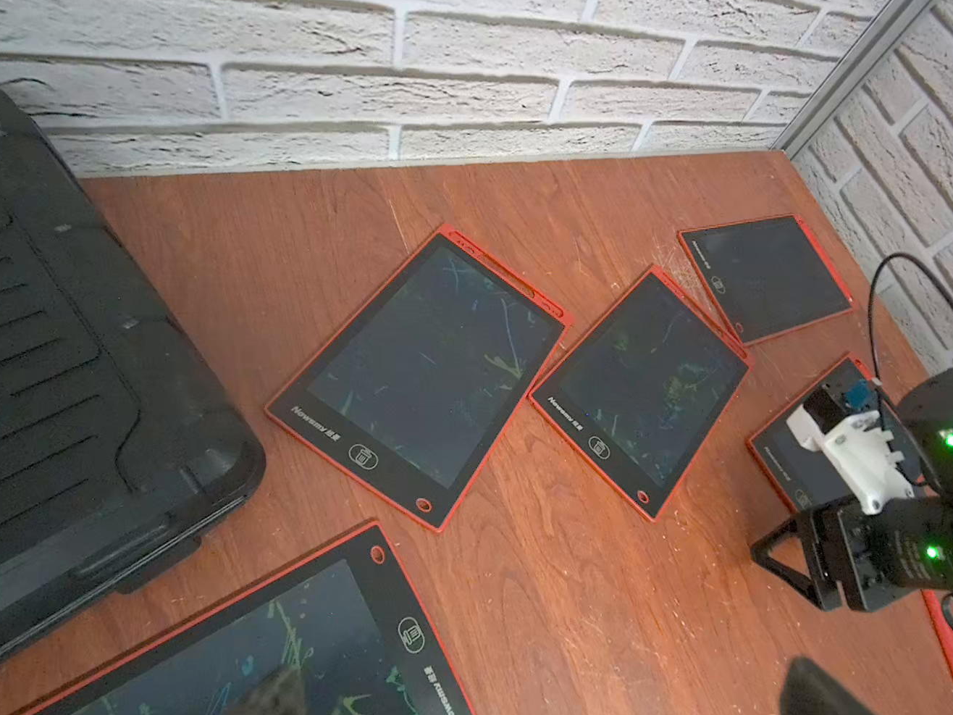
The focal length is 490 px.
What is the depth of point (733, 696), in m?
0.365
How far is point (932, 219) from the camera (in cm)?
59.8
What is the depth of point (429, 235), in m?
0.436
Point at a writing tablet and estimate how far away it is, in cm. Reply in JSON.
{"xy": [633, 396], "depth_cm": 44.0}
